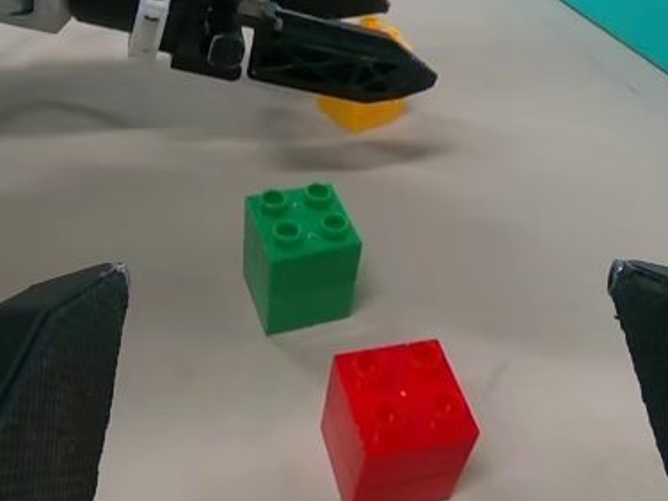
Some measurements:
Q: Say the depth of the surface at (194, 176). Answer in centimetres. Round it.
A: 28
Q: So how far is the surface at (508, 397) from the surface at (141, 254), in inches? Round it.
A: 5
